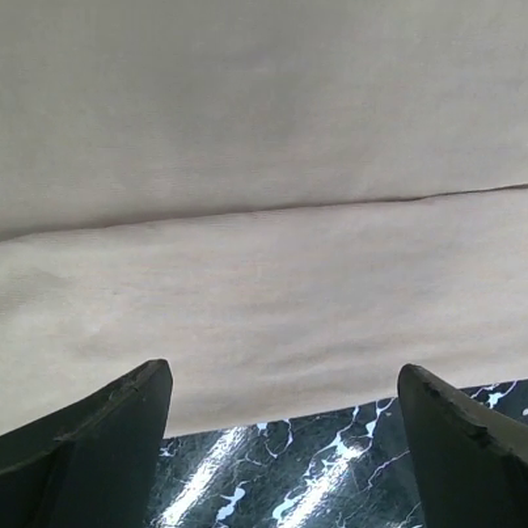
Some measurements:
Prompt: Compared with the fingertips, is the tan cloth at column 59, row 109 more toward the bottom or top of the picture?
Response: top

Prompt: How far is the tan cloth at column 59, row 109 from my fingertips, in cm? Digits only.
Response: 10.5

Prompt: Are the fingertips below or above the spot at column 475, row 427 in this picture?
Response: above

